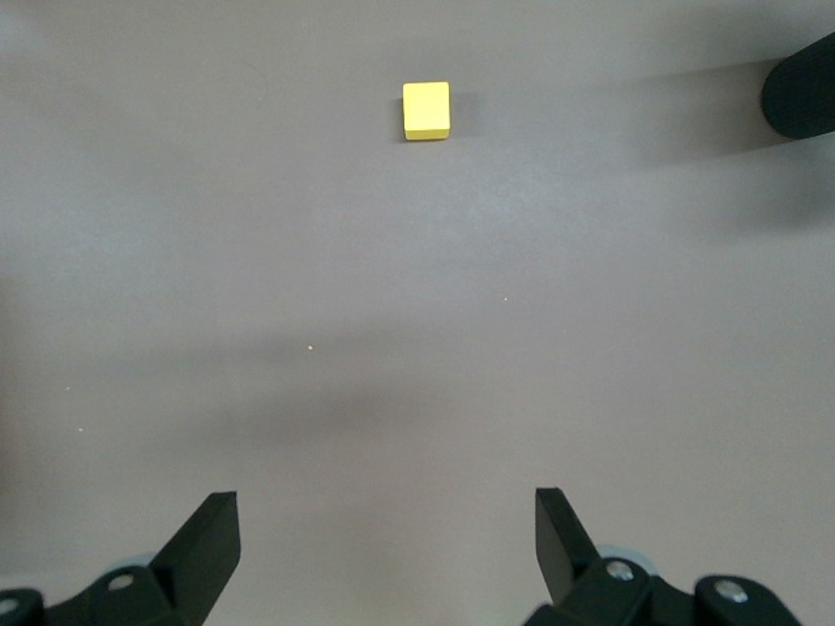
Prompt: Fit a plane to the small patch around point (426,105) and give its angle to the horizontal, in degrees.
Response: 1°.

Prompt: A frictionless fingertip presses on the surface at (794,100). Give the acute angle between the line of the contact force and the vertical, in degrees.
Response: 86°.

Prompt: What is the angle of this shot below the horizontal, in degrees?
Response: 83°.

